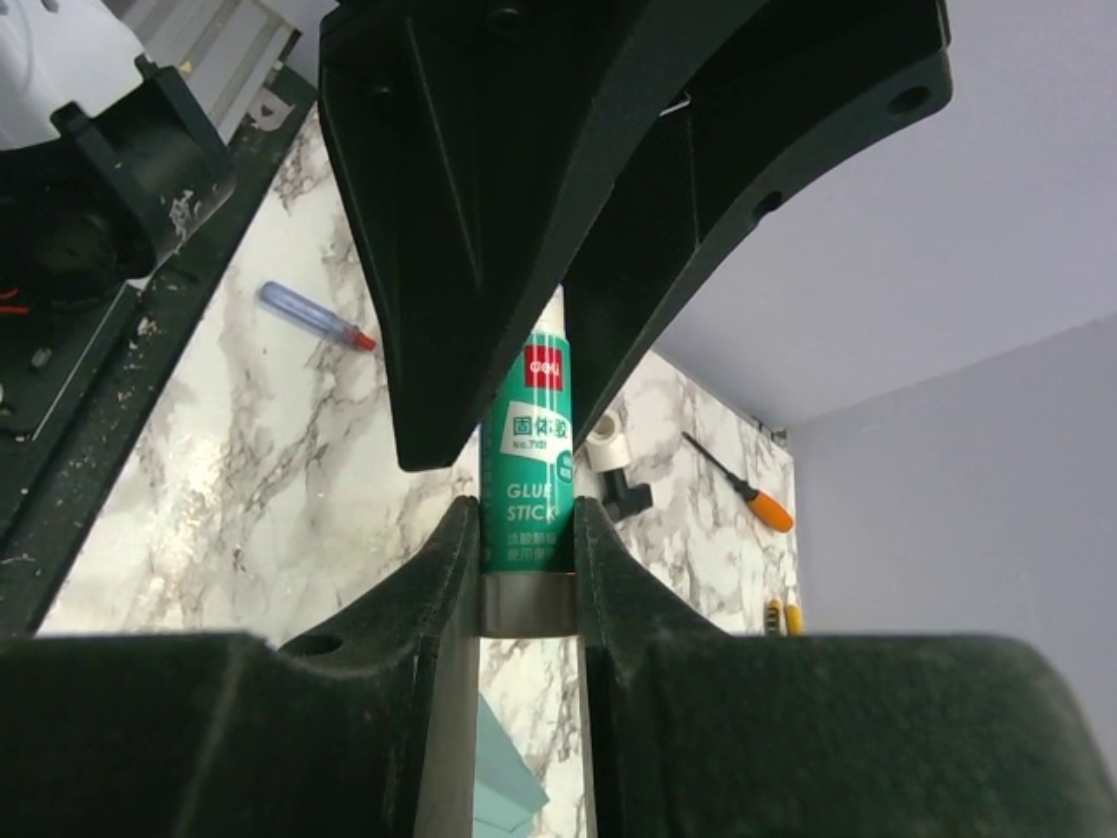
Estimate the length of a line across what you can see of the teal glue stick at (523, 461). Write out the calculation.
True size ≈ 1.8 cm
Edge pixels: (482, 461), (573, 461)
Apparent size = 573 − 482 = 91 px
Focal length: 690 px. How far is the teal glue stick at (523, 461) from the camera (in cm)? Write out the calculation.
Depth = focal length × true size ÷ apparent size = 690 × 1.8 ÷ 91 = 13.6 cm
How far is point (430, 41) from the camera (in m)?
0.116
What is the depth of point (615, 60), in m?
0.096
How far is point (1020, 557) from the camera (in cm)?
66.8
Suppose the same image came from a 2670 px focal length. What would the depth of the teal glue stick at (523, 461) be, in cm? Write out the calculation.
Depth = focal length × true size ÷ apparent size = 2670 × 1.8 ÷ 91 = 52.8 cm
